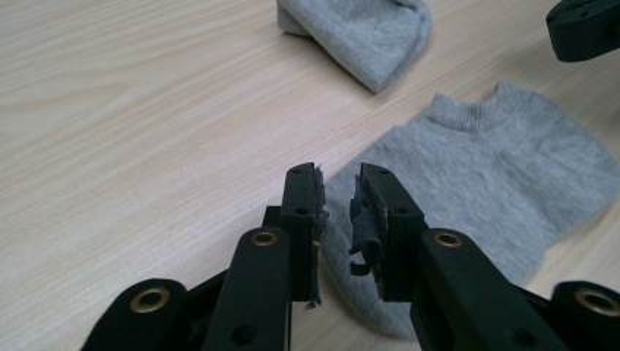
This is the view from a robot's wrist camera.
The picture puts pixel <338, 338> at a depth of 0.109 m.
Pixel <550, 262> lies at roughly 0.127 m from the camera.
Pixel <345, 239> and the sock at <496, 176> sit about 0.082 m from each other.
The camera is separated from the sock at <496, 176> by 0.141 m.
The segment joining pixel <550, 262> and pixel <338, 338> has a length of 0.091 m.
